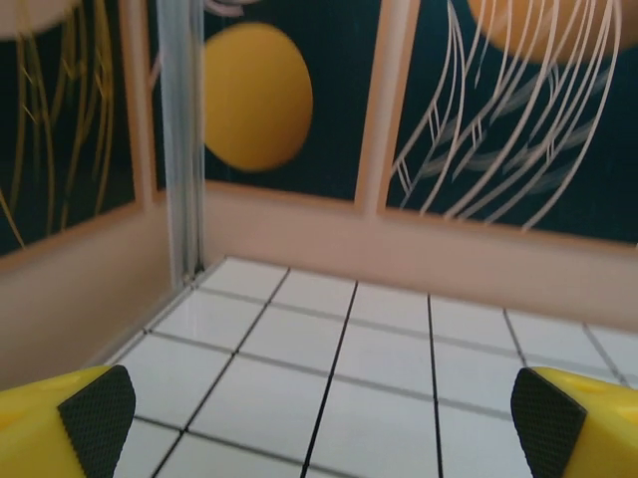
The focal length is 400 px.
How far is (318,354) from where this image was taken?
0.411 m

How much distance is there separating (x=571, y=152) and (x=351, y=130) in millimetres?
258

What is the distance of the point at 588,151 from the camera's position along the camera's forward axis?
448 millimetres

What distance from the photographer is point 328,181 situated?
525 mm

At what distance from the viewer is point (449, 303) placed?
0.531 meters

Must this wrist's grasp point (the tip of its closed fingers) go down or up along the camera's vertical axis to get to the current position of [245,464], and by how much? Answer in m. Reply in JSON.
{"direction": "down", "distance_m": 0.130}

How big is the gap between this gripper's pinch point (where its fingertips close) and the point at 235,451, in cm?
24.7

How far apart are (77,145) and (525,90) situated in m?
0.471

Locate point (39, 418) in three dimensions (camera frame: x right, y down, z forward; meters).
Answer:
(-0.047, 0.030, 0.066)

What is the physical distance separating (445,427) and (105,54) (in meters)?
0.469

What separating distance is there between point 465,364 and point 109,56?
1.578 ft

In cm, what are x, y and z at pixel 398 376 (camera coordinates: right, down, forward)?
(8.0, 13.5, 39.0)

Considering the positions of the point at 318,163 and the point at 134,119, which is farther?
the point at 318,163

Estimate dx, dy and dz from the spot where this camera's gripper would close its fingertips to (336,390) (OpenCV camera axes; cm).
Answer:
(1.6, 10.5, 27.1)

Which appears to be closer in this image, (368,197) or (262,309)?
(262,309)

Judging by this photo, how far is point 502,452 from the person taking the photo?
1.045 feet

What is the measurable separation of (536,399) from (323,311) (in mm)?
407

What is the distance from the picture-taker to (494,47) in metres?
0.429

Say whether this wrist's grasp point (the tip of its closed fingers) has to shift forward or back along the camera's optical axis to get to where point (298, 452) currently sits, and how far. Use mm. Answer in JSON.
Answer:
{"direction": "forward", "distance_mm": 207}

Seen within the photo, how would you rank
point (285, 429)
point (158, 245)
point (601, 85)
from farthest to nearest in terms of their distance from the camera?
point (158, 245), point (601, 85), point (285, 429)

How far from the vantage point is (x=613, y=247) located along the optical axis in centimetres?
48.1

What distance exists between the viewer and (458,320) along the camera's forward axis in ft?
1.623

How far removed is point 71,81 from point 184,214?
0.225 m

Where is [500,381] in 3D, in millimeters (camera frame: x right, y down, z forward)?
(186, 143, 397)

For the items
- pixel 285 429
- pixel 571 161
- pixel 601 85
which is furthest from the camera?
pixel 571 161

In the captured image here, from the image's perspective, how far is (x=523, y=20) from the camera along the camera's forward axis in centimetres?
41.4

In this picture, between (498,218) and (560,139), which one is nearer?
(560,139)
